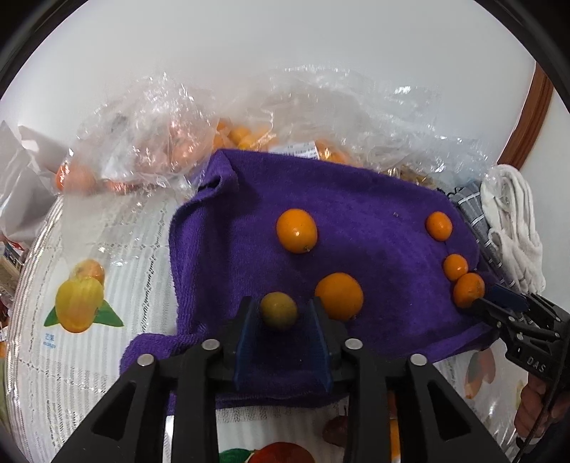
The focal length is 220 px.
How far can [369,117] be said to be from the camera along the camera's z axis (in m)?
0.25

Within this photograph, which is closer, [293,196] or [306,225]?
[306,225]

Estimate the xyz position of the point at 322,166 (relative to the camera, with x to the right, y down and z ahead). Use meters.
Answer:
(0.043, -0.088, 0.224)

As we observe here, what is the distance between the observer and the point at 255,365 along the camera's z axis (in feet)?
0.39

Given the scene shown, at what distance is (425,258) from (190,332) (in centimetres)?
24.0

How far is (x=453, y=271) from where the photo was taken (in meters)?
0.19

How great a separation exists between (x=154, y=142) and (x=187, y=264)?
5.59 inches

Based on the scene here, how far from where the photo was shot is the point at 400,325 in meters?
0.15

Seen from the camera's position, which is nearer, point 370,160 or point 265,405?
point 265,405

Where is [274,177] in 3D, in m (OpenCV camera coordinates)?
(-0.009, -0.073, 0.219)

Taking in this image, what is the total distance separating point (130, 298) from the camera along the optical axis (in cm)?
12.9

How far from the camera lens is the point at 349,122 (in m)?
0.25

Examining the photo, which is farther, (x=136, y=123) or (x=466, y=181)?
(x=466, y=181)

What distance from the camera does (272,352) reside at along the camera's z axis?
0.13 meters

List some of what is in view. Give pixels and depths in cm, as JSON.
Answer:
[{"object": "purple towel", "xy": [356, 213], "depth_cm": 23.1}]

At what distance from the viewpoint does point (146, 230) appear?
16.6cm

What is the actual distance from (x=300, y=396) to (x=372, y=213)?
0.676 feet

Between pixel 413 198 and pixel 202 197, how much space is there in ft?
0.87
